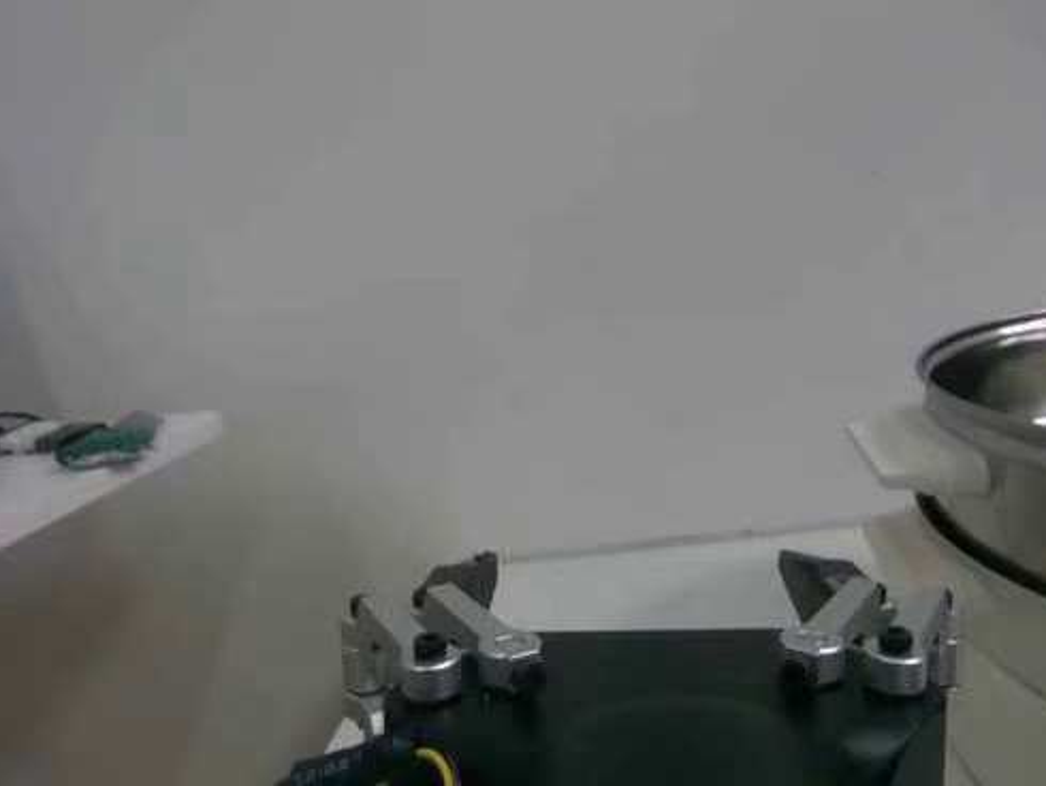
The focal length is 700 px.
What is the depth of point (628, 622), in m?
0.570
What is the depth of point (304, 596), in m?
0.729
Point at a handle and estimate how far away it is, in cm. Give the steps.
Position in the image: (918, 458)
Edge pixels: (861, 451), (978, 451)
Apparent size = 978 - 861 = 117 px
Physical size ≈ 5.2 cm
Distance from the camera = focal length · physical size / apparent size = 700 · 5.2 / 117 = 31.1 cm
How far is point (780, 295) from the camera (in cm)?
62.4
